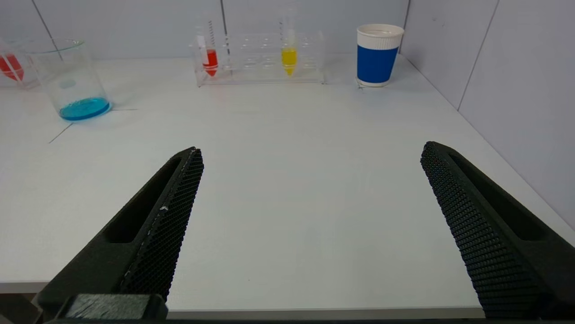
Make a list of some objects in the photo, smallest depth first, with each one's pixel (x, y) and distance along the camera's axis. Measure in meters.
1. clear beaker: [64, 69], 0.404 m
2. blue and white cup: [378, 44], 0.472 m
3. clear test tube: [205, 40], 0.505 m
4. clear test tube: [289, 49], 0.515 m
5. clear test tube rack: [250, 58], 0.525 m

